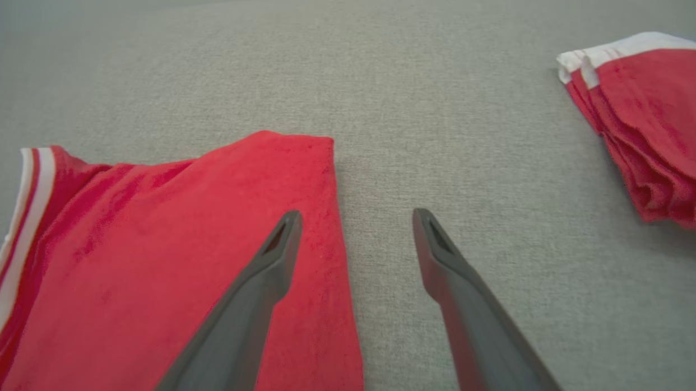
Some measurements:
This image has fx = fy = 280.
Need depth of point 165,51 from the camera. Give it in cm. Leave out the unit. 29
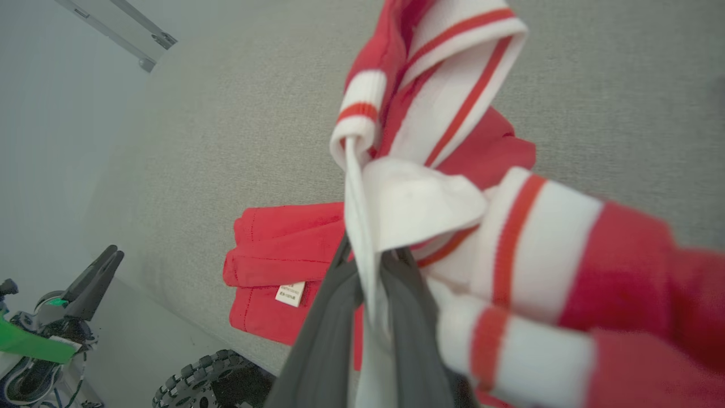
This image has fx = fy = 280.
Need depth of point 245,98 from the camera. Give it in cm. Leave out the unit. 38
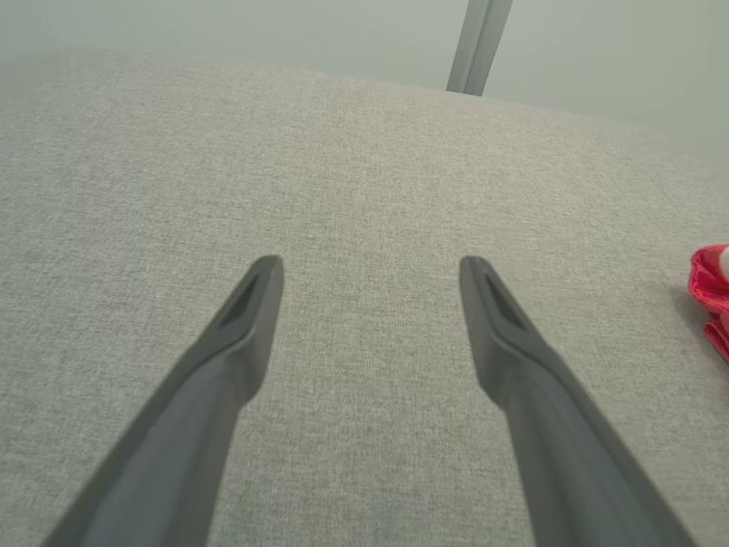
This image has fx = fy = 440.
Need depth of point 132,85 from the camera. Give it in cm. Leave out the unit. 35
